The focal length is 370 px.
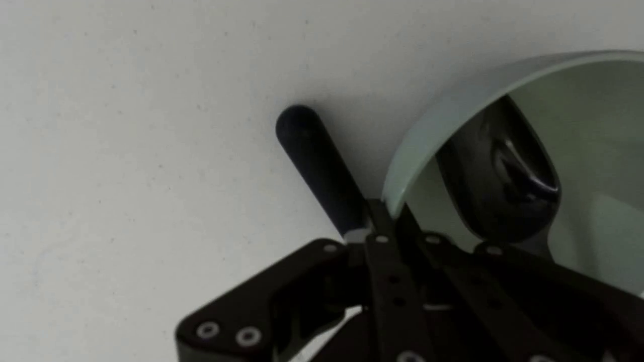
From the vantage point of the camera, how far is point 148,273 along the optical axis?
0.224 m

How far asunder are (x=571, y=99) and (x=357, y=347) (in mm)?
175

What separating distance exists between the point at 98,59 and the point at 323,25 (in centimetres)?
10.7

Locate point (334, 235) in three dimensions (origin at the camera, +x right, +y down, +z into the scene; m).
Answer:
(0.007, 0.033, 0.235)

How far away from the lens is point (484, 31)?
193mm

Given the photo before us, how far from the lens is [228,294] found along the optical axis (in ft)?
0.319

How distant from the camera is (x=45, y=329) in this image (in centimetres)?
22.9

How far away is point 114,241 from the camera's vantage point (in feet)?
0.694

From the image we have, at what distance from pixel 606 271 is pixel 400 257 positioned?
154 mm

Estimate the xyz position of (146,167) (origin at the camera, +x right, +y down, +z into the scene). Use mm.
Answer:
(-94, -8, 197)

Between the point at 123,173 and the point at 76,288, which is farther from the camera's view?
the point at 76,288

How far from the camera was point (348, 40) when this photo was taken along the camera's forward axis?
0.185 metres

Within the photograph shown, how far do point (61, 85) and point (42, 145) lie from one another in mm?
33

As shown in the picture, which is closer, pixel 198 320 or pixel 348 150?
pixel 198 320

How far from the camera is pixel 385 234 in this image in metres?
0.132

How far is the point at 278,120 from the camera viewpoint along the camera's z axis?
0.189 m

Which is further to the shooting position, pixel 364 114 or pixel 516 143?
pixel 364 114

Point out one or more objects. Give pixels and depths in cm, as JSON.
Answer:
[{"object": "bowl", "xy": [419, 146], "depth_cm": 15.1}]
